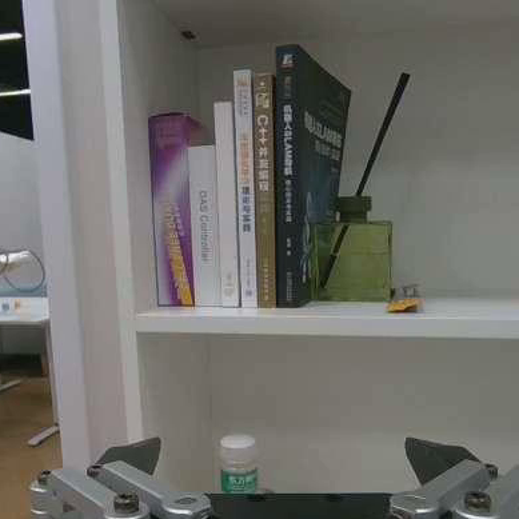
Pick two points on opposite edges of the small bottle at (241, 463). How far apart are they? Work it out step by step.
True span: about 3.9 cm
Edge pixels: (220, 463), (256, 463)
Span in pixels = 256 - 220 = 36 px
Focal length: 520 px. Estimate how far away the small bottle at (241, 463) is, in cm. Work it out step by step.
Depth = focal length * true span / span in pixels = 520 * 3.9 / 36 = 56.3 cm
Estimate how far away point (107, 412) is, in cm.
84.7
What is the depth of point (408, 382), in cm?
72.5
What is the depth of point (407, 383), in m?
0.725
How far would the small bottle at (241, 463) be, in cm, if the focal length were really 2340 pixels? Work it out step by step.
Depth = focal length * true span / span in pixels = 2340 * 3.9 / 36 = 253.5 cm
